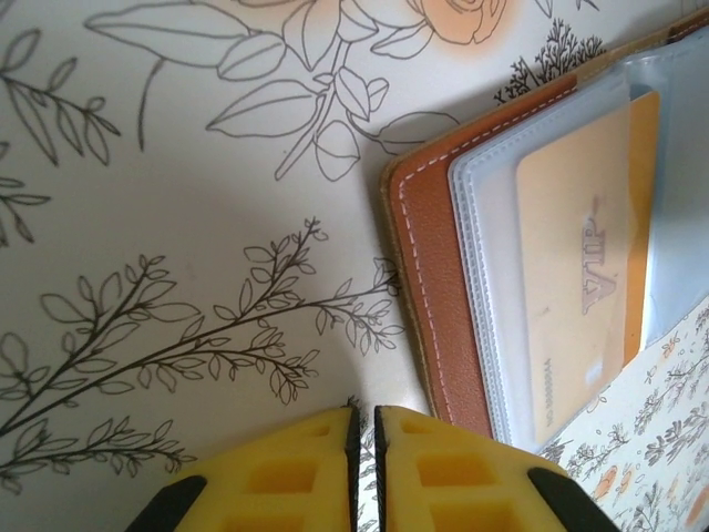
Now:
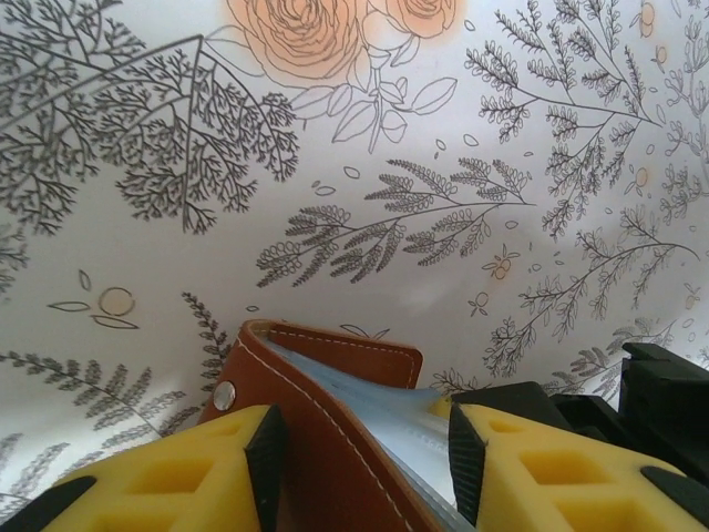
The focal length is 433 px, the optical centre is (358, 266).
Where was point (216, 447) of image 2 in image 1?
on the gripper
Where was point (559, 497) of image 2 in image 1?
on the gripper
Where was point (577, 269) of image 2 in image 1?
[696, 358]
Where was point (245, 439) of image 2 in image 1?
on the gripper
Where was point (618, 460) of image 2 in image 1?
on the gripper
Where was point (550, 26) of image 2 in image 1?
out of view
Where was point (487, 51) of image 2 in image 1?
out of view
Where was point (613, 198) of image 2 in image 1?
out of view
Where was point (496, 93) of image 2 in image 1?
out of view
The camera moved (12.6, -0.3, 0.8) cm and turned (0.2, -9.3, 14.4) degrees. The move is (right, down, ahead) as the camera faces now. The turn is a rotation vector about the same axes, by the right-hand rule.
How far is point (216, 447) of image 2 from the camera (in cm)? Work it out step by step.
Same point in image 1: it moves with the camera, so can't triangulate
Estimated depth ≈ 7.1 cm
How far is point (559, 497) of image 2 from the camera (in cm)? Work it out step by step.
Same point in image 1: it moves with the camera, so can't triangulate
Estimated depth ≈ 5.6 cm
